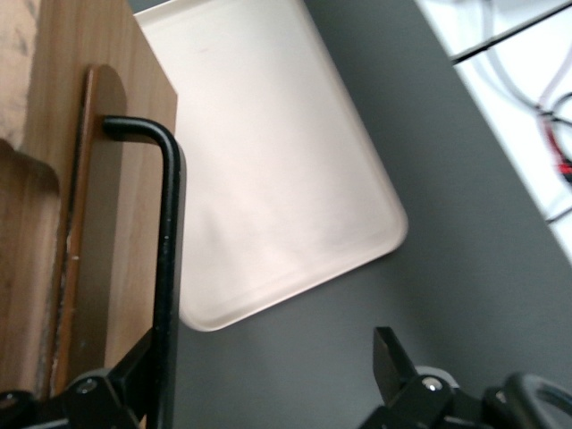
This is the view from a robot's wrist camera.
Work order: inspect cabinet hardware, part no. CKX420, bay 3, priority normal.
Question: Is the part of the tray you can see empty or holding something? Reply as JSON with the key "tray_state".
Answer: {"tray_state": "empty"}

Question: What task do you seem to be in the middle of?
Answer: You seem to be working at the handle on a wooden object, perhaps to open or move it.

Question: How far do you reckon the surface at (300, 121) is from the handle located at (167, 268) (centimeters)? Tell me briefly.
Answer: Close to 33.1 cm.

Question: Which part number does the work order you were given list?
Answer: The work order lists part number CKX420.

Question: Would you say the surface at (434, 47) is behind the surface at (154, 138), depth-wise, from the camera's view?
Answer: yes

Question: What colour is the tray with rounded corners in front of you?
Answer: Pale cream or beige

Question: Distance of the handle located at (167, 268) from the lens (centimeters)? Tell me briefly.
Answer: About 12.5 cm.

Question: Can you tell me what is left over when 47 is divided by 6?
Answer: The remainder is 5, because 6 times 7 is 42.

